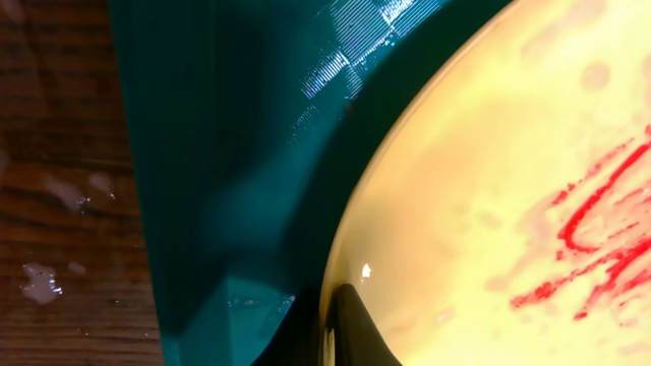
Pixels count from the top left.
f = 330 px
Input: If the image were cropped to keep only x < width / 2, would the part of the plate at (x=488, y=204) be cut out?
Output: yes
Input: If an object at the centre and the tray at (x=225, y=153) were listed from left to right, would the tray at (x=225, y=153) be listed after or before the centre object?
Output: before
